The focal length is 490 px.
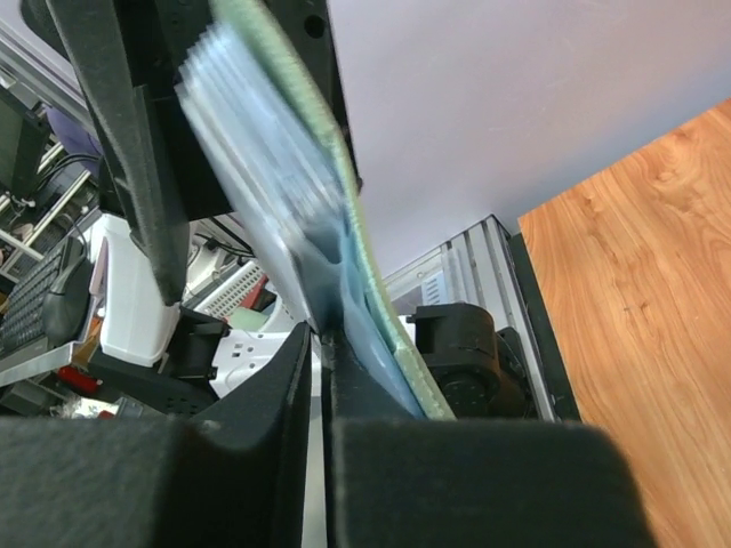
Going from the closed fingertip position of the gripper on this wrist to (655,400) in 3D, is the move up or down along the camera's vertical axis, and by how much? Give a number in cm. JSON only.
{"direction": "down", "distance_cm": 8.6}

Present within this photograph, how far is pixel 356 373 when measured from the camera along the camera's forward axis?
101mm

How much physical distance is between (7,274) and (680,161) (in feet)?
14.549

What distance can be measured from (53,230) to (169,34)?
4499 mm

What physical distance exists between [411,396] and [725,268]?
451 millimetres

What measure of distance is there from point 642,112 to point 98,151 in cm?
68.1

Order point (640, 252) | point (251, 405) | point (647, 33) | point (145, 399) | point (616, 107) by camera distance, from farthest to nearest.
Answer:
point (616, 107) → point (647, 33) → point (640, 252) → point (145, 399) → point (251, 405)

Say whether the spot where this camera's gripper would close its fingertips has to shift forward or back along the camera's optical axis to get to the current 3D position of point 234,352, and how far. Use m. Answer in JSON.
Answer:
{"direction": "forward", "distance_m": 0.314}

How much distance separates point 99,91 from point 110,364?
332 millimetres

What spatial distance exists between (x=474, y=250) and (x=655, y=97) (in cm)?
27.7

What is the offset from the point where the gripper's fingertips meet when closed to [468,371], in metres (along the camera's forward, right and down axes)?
(0.250, 0.096, 0.060)

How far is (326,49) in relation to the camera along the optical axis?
16.1cm

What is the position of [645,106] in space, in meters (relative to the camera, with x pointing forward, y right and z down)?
(0.597, 0.333, -0.199)

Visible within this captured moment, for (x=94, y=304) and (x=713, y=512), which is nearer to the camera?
(x=713, y=512)

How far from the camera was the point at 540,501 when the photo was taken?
3.1 centimetres

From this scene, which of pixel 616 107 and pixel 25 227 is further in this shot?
pixel 25 227

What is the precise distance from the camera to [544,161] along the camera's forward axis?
651 mm

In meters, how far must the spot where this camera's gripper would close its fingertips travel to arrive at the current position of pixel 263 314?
0.716

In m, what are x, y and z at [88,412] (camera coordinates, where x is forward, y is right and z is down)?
(3.261, -1.902, 0.953)

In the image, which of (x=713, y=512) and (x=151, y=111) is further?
(x=713, y=512)

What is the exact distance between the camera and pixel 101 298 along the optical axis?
502mm

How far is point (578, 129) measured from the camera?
62.1 centimetres

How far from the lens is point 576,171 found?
658 mm

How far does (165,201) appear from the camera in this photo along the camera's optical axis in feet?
0.464

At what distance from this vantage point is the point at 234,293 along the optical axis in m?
0.913

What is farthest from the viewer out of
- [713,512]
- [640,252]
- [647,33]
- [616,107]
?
[616,107]

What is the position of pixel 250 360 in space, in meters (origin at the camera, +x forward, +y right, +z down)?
(0.453, -0.107, 0.080)
